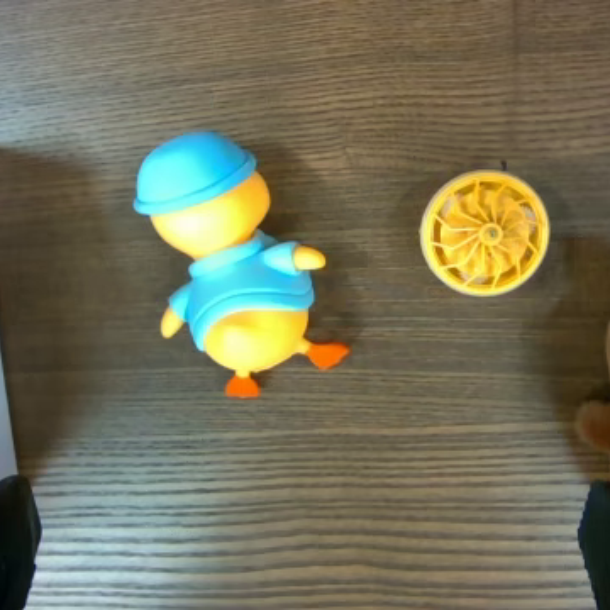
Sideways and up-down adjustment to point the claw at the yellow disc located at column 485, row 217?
You point straight at the yellow disc located at column 485, row 217 after moving 69 millimetres to the right and 10 millimetres up.
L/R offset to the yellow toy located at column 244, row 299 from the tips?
In the left-right direction, the yellow toy located at column 244, row 299 is displaced from the claw by 28 millimetres to the left.
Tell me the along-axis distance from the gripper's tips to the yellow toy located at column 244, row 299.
Along where the gripper points, the separation between its tips and the yellow toy located at column 244, row 299 is 127 millimetres.
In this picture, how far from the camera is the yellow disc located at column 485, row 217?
In this image, the depth of the yellow disc located at column 485, row 217 is roughly 223 millimetres.
